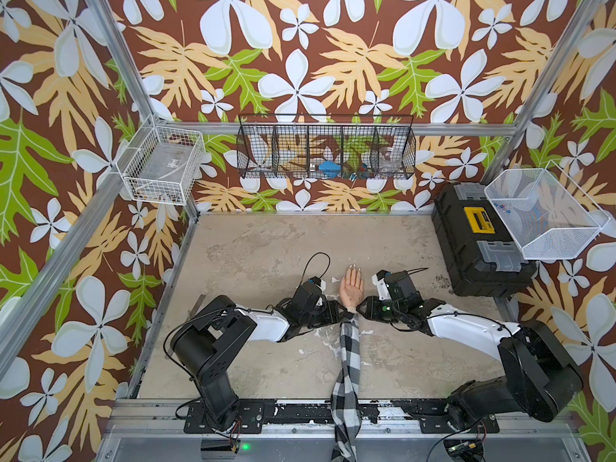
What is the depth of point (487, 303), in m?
0.97
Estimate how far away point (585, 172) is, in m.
0.72
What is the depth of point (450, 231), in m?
1.02
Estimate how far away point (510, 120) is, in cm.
95.1
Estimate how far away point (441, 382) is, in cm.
82.2
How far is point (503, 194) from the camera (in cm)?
105.3
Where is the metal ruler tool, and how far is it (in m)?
(192, 313), 0.950 m
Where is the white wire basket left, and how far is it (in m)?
(161, 164), 0.869 m
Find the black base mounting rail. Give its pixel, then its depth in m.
(230, 416), 0.658 m
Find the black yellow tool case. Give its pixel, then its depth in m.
(482, 258), 0.869 m
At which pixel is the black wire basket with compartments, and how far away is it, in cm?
(299, 146), 100.2 cm
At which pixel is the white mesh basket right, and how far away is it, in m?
(545, 214), 0.845 m
